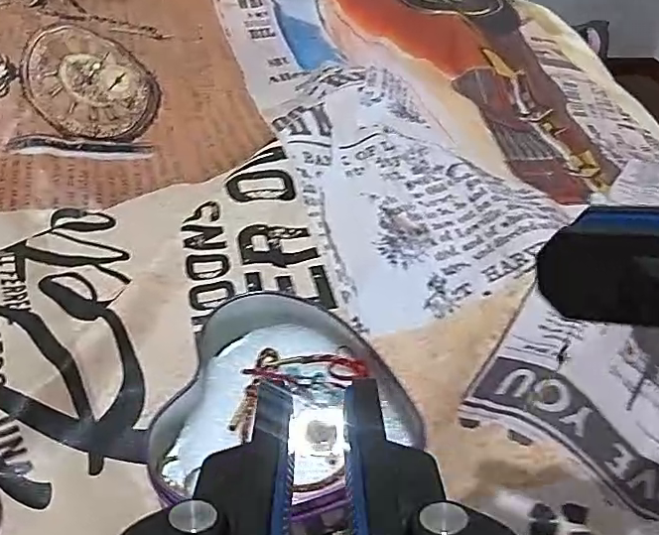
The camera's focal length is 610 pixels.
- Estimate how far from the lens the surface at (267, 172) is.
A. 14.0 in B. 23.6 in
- A
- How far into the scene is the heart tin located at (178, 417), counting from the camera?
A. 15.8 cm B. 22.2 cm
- B
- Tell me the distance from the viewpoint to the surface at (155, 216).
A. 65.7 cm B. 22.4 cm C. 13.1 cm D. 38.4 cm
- D
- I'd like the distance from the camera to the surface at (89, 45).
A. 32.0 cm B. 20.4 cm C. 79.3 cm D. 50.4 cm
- D
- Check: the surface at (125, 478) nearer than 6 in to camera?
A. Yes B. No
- B
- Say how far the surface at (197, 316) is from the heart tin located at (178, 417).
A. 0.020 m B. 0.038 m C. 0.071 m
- C
